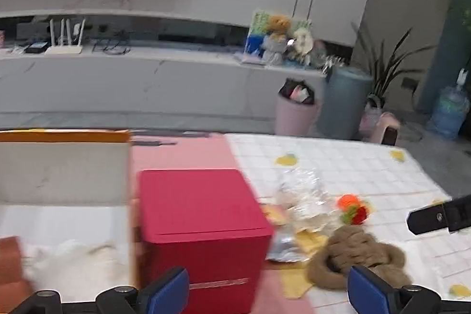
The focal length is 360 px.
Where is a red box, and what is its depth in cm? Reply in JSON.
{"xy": [203, 222], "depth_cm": 30.9}
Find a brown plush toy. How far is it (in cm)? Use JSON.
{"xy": [350, 246], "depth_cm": 43.1}
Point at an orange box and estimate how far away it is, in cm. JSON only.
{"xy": [46, 188], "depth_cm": 42.1}
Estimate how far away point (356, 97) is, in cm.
182.6
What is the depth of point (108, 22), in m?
1.641
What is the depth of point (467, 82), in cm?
250.1
